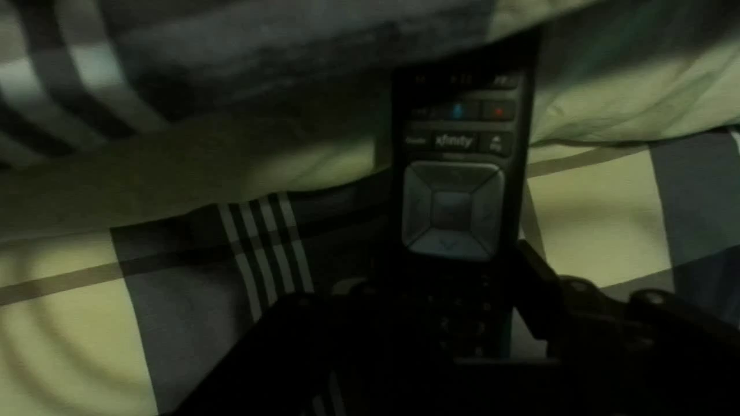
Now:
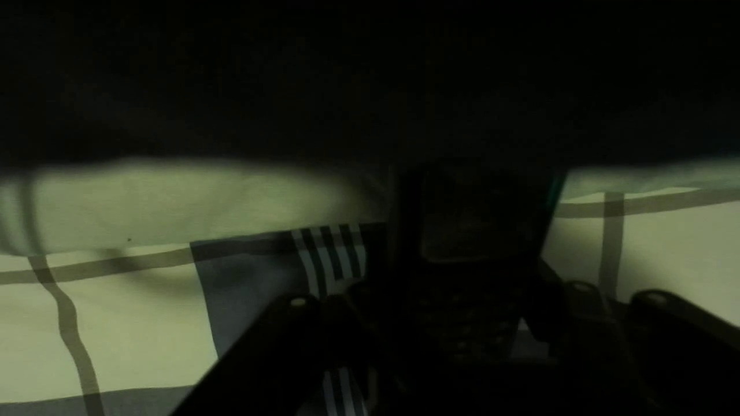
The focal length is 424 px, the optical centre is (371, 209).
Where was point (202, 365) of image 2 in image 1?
[136, 400]
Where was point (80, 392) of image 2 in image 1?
out of view
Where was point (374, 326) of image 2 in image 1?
on the gripper
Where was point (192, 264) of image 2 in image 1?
[121, 280]
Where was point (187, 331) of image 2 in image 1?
[118, 361]
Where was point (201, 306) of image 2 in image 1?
[135, 327]
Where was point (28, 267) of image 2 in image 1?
out of view
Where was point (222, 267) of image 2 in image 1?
[159, 278]
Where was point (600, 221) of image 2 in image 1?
hidden
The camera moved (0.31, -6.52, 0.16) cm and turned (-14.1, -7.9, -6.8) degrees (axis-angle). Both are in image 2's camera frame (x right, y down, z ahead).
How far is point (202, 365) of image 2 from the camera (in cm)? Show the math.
Match in image 1: (136, 400)
Lens distortion: small
Without the rotation = (136, 400) rotated by (14.1, 7.9, 6.8) degrees = (207, 256)
Shift in y = 256 − 365 = -109 px
Pixels from centre = 256 − 209 = 47 px
Depth = (focal length × move down − pixels from centre × move ahead) ÷ shift = (424 × (-6.52) − 47 × 0.16) ÷ (-109) = (-2764.48 − 7.52) ÷ (-109) = -2772 ÷ (-109) = 25.4 cm
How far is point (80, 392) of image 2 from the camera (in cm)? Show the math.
Match in image 1: out of view, so can't triangulate
Depth ≈ 26.3 cm
